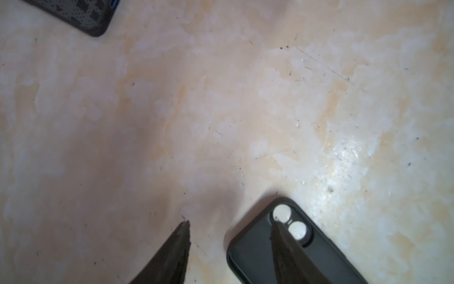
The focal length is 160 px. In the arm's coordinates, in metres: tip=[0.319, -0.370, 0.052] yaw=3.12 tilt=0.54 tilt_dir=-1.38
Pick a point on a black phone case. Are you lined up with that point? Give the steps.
Black phone case: at (249, 252)
Where the gripper would land: (235, 206)
Error right in the image ≈ 0.013 m
Error up in the image ≈ -0.036 m
Image right, in the arm's axes = (cos(yaw), sin(yaw)) = (cos(3.12), sin(3.12)) = (-1.000, 0.022)
Image up, in the arm's axes = (-sin(yaw), cos(yaw)) = (-0.022, -1.000)
Move = error right × image right + error up × image up = 0.013 × (-1.000, 0.022) + (-0.036) × (-0.022, -1.000) = (-0.012, 0.036) m
New position = tip + move = (0.319, -0.370) + (-0.012, 0.036) = (0.307, -0.334) m
Distance to move = √((-0.012)² + 0.036²) = 0.038 m
Lined up (within 0.02 m)? 0.038 ≥ 0.02, so no
